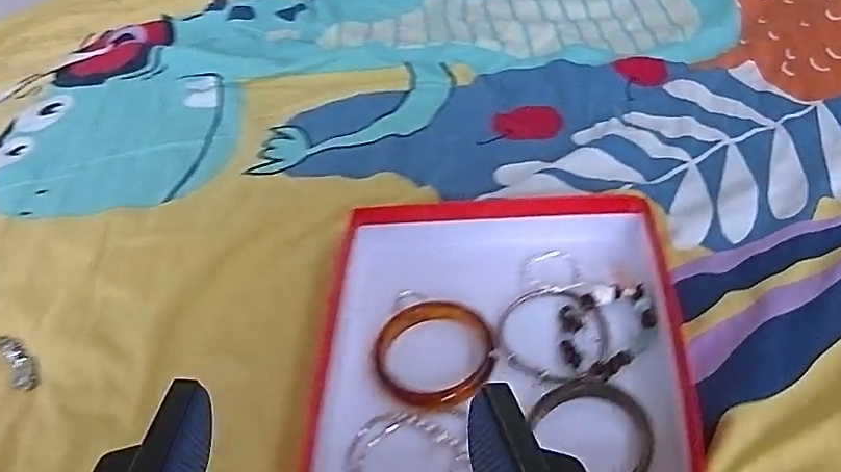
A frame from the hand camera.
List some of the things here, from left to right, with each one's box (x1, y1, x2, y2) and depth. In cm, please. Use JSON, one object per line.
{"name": "amber brown bangle", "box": [372, 300, 495, 411], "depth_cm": 40.1}
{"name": "silver bracelet", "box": [494, 288, 609, 385], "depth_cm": 38.1}

